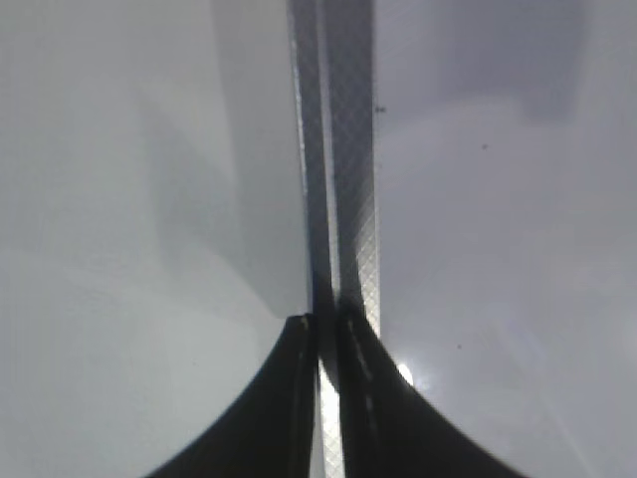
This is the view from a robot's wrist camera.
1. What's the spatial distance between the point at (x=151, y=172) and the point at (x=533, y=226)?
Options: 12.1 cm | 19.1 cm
12.1 cm
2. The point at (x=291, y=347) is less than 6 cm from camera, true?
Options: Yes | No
No
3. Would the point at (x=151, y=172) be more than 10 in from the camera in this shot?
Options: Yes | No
No
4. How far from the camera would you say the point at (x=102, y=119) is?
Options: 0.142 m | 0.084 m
0.142 m
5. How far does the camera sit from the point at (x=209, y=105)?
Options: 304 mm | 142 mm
142 mm
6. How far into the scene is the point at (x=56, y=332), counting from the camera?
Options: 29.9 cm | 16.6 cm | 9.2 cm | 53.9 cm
16.6 cm
